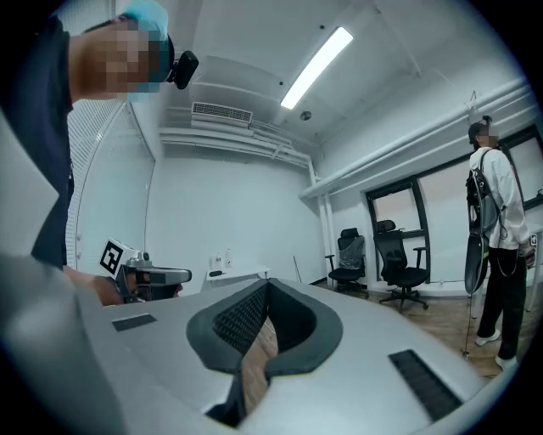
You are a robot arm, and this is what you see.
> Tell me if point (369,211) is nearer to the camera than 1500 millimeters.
No
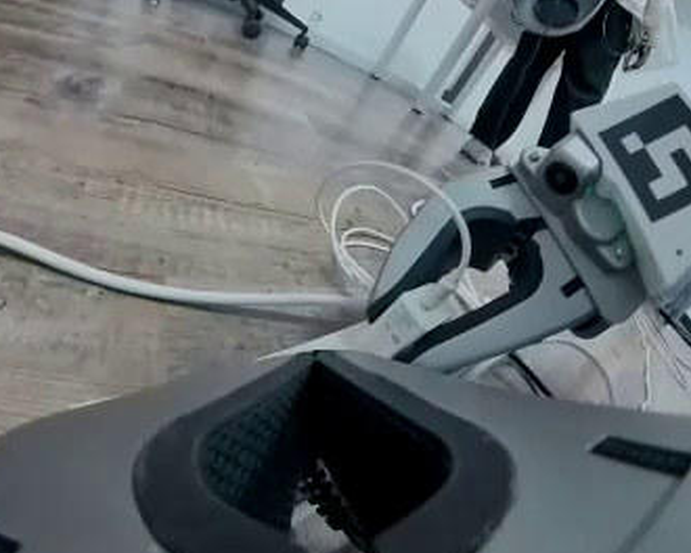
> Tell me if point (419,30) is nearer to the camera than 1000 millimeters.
No
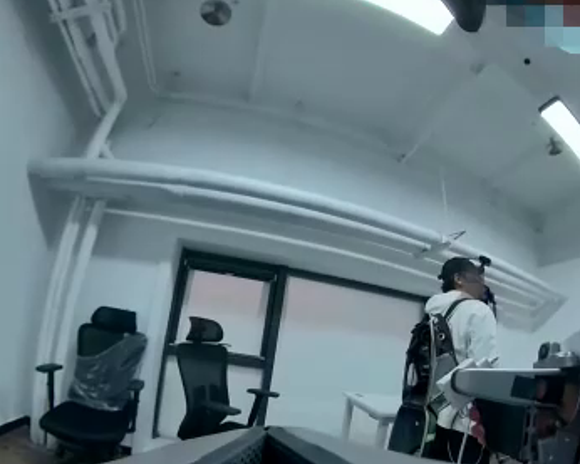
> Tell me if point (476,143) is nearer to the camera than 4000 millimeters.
Yes
